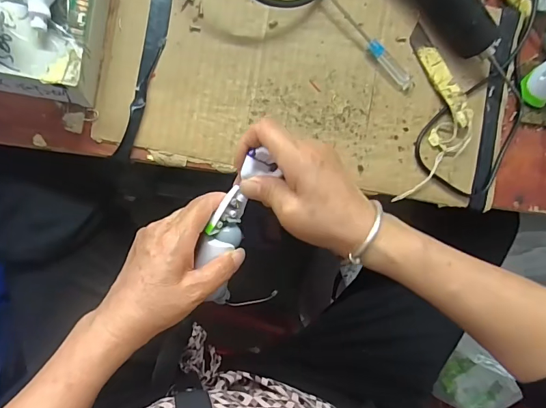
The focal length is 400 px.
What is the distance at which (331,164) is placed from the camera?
291 millimetres

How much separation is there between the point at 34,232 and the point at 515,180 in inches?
17.90

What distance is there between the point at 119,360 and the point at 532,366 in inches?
10.97

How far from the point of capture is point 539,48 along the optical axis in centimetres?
43.3

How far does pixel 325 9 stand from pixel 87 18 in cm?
20.5

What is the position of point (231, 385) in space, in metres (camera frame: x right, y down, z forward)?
(-0.038, 0.169, 0.360)

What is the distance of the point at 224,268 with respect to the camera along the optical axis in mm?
311

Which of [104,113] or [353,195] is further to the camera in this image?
[104,113]

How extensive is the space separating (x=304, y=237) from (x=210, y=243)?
8.1cm

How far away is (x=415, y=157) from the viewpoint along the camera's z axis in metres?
0.392

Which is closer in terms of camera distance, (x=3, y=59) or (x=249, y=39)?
(x=3, y=59)

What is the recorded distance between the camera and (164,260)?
0.282 metres

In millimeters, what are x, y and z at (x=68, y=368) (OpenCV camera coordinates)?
(-141, 113, 260)

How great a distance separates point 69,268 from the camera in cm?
35.4

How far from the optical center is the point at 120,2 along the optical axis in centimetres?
34.0

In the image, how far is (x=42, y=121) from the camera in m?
0.325

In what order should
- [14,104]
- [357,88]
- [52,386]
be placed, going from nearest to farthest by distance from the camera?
[52,386] < [14,104] < [357,88]

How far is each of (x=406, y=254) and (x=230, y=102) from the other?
0.634 feet

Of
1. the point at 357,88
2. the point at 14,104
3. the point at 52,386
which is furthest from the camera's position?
the point at 357,88

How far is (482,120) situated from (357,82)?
12.6 cm

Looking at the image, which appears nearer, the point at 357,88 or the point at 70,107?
the point at 70,107

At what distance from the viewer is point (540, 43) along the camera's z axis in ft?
1.415

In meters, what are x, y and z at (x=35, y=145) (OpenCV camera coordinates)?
(-0.194, -0.048, 0.321)
